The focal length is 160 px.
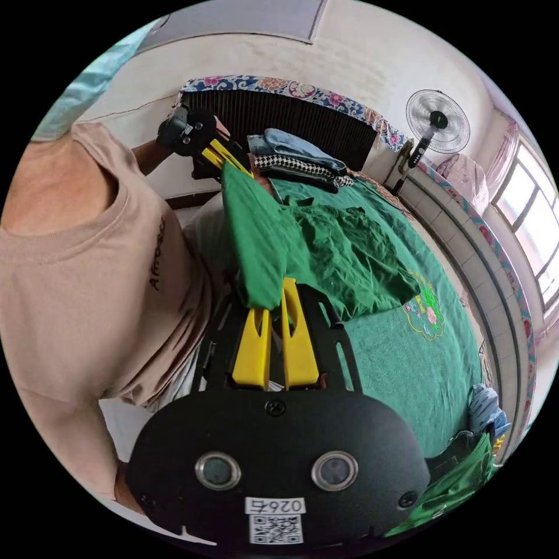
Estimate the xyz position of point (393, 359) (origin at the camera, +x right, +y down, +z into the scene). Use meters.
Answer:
(0.344, 0.231, 0.401)

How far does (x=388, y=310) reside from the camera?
0.499 m

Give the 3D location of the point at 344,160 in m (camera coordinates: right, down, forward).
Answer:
(0.595, -1.168, 1.219)

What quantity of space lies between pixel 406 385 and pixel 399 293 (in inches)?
12.70

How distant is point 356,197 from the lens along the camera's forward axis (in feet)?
3.068

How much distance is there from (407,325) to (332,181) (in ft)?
2.843

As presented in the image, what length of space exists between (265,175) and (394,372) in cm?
108.9

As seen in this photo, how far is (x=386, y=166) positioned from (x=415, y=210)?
2.090 feet

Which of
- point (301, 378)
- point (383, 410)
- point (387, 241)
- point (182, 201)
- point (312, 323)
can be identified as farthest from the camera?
point (182, 201)

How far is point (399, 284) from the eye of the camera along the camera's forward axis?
0.512m

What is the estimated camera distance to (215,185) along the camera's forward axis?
1277mm

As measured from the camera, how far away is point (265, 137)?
2.296ft

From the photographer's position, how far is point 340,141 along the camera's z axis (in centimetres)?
105.4

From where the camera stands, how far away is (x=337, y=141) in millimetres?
1054

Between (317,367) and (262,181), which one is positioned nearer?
(317,367)

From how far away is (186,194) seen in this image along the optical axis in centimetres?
126.2

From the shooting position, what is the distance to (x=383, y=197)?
1.007 metres

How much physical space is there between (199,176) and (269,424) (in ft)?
5.082

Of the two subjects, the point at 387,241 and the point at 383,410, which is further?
the point at 387,241

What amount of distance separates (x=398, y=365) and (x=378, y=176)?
6.962 feet

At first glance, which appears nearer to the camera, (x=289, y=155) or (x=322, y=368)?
(x=322, y=368)

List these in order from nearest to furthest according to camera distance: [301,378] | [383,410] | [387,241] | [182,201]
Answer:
1. [383,410]
2. [301,378]
3. [387,241]
4. [182,201]

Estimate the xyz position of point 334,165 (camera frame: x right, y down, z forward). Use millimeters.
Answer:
(306, -685, 768)
